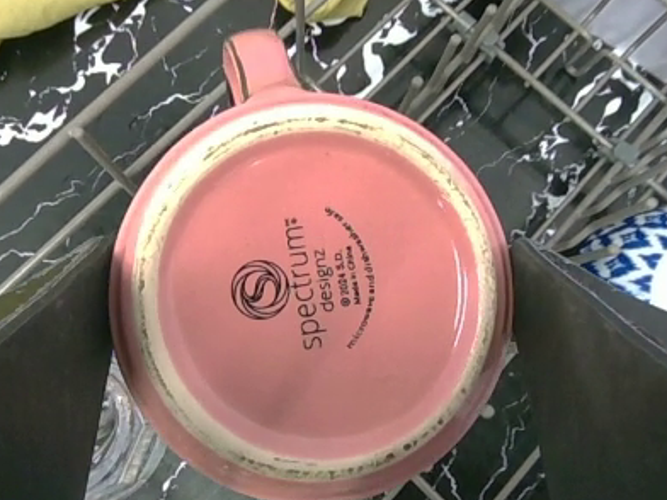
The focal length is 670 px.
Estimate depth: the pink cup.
0.138 m
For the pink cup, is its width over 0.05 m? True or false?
True
